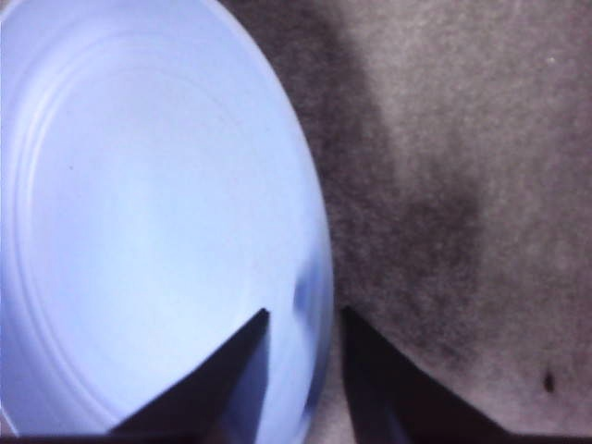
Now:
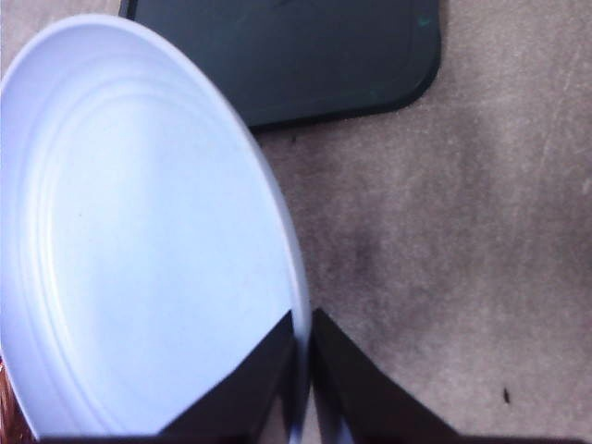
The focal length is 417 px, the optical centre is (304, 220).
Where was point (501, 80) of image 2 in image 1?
out of view
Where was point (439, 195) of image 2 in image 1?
[476, 38]
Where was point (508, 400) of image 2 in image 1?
[550, 389]
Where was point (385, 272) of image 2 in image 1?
[368, 176]
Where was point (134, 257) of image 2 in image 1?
out of view
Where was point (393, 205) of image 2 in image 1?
[389, 58]
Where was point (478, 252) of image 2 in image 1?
[536, 146]
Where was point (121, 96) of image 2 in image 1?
out of view
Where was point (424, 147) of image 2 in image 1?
out of view
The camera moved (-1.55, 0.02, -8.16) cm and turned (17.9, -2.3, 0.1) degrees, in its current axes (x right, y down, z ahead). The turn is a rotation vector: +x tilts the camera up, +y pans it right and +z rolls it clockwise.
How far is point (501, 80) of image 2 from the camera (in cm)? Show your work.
In image 1: out of view, so can't triangulate
Depth by eye ≈ 18.9 cm
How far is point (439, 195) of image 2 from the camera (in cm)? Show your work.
In image 1: (476, 38)
Lens distortion: small
With the camera's turn undone = (476, 38) rotated by (-17.9, 2.3, -0.1) degrees = (481, 177)
Parallax in x = 481 − 439 = 42 px
Pixels from centre = 481 − 304 = 177 px
Depth = (focal length × move right − pixels from centre × move ahead) / parallax = (417 × (-1.55) − 177 × (-8.16)) / 42 = (-646.35 − (-1444.32)) / 42 = 797.97 / 42 = 19.0 cm
